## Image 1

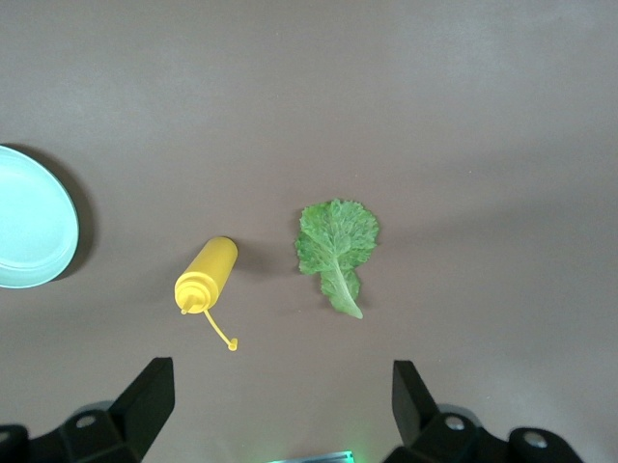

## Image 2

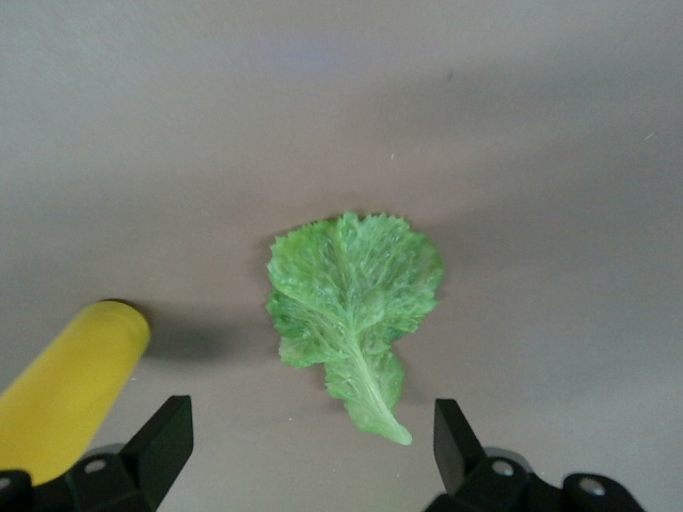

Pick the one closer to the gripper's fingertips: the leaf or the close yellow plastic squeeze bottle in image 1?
The close yellow plastic squeeze bottle.

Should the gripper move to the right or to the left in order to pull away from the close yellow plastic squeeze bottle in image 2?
Right.

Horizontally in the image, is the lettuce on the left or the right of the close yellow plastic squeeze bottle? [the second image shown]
Right.

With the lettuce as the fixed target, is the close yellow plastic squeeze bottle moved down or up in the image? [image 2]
Up.

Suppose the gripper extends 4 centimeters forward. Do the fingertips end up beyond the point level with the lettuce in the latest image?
No.

